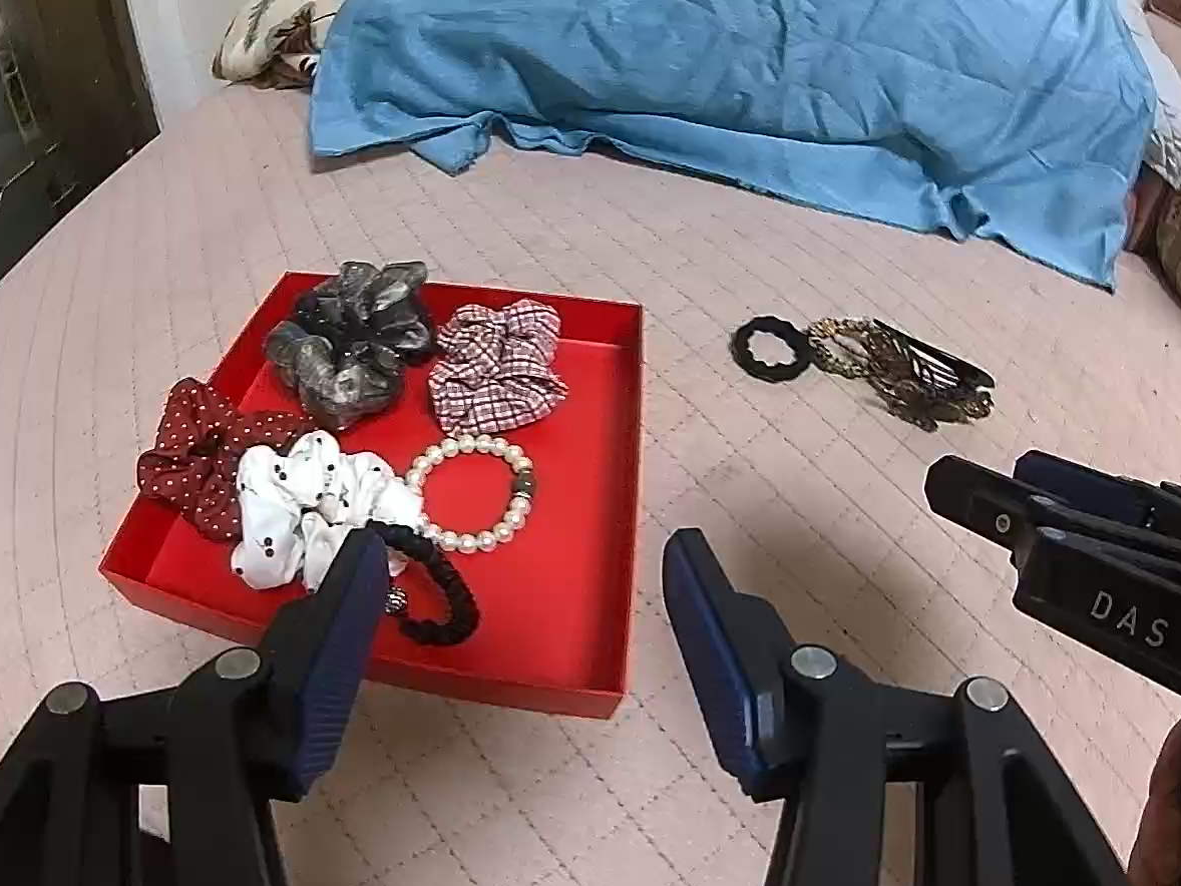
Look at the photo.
Where in the image do you see the checked scrunchie, and how far from the camera (in millimetres)?
=> (x=499, y=369), 333 millimeters
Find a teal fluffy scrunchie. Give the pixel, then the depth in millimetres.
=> Teal fluffy scrunchie not visible
Locate a white scrunchie and estimate the distance from the camera (millimetres).
=> (x=304, y=504), 249 millimeters
Find a red tray. Give the pixel, then the depth in millimetres.
=> (x=595, y=514), 297 millimeters
